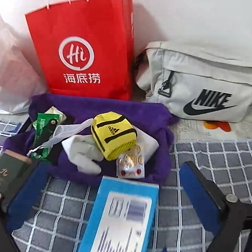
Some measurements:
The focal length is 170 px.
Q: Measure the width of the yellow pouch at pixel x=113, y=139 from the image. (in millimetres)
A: 76 mm
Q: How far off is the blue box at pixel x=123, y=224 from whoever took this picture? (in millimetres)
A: 192 mm
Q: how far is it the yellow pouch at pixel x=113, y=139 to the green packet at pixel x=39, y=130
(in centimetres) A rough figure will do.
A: 19 cm
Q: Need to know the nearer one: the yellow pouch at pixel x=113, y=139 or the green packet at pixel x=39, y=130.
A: The yellow pouch
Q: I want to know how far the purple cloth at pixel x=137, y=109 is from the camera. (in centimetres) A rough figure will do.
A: 40 cm
